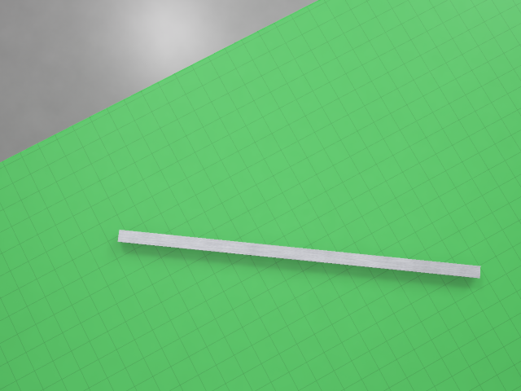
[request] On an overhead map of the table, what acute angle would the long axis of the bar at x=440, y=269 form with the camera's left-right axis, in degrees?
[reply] 6
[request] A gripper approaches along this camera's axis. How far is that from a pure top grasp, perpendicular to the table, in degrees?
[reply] 7
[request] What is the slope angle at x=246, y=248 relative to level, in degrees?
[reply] 0
